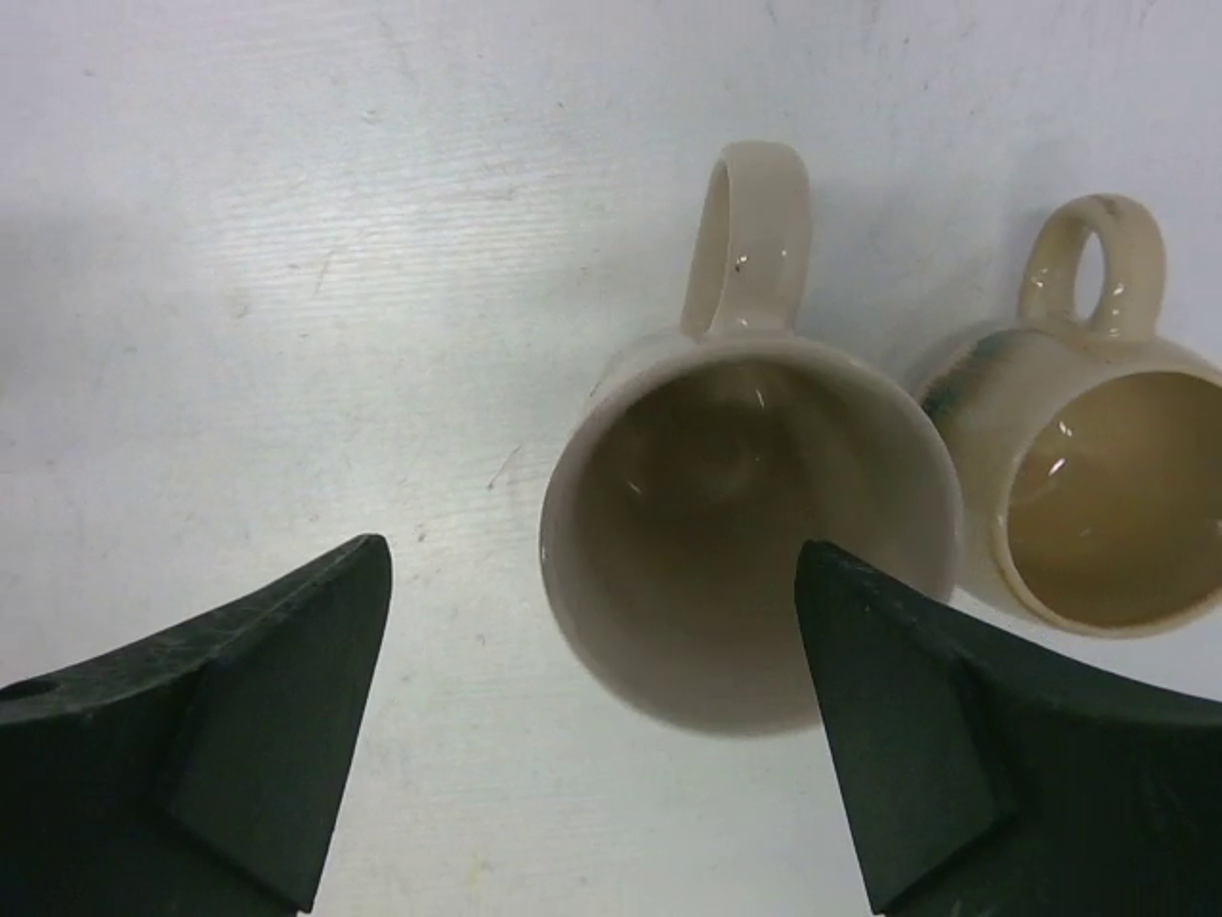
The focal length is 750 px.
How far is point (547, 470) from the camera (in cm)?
30.1
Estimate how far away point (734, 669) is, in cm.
18.8
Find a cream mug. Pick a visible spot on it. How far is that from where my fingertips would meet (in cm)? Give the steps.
Where the fingertips would meet: pixel (592, 550), depth ≈ 14.9 cm
Cream mug: pixel (1079, 428), depth ≈ 28.3 cm
Ahead = object depth - fingertip depth = 28.3 - 14.9 = 13.4 cm
Right of the fingertips ≈ 18.3 cm
Down from the fingertips ≈ -2.9 cm
Straight-line distance = √(ahead² + right² + down²) = √(13.4² + 18.3² + (-2.9)²) = 22.9 cm
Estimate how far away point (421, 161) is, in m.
0.27
